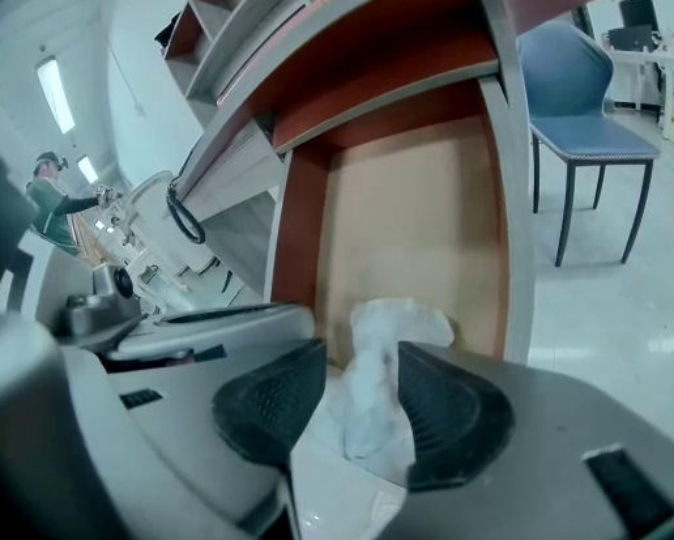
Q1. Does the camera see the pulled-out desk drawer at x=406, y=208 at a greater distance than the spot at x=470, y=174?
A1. yes

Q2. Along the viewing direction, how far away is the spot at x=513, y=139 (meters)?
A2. 0.061 m

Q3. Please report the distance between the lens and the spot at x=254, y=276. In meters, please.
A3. 0.812 m

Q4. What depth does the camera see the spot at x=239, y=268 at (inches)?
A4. 30.3 in

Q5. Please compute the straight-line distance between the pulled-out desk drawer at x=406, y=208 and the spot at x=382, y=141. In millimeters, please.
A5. 83 mm

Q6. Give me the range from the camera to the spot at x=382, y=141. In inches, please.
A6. 6.8 in

